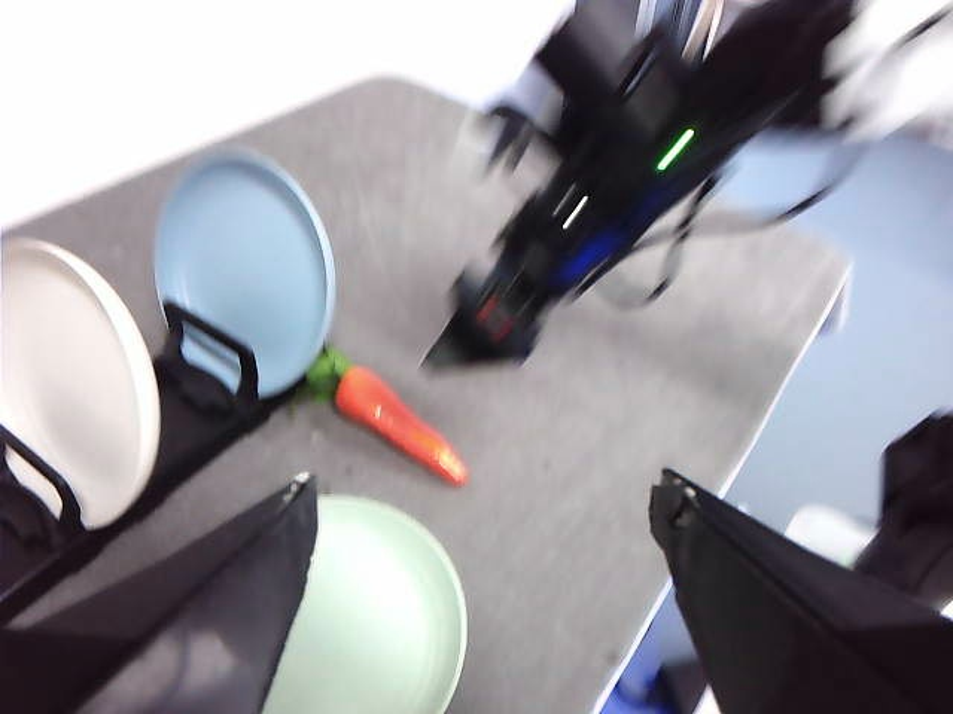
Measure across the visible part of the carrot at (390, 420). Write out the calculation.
Actual size ≈ 3.6 cm
Edge pixels: (380, 436), (403, 401)
Size in pixels = √((403 - 380)² + (436 - 401)²) = 42 px
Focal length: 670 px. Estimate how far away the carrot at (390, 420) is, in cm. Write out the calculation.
Depth = focal length · actual size / size in pixels = 670 · 3.6 / 42 = 57.4 cm
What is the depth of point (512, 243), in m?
0.503
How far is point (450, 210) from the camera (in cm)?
86.0
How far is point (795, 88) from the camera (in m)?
0.357
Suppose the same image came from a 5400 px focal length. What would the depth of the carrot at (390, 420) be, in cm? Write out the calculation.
Depth = focal length · actual size / size in pixels = 5400 · 3.6 / 42 = 462.9 cm
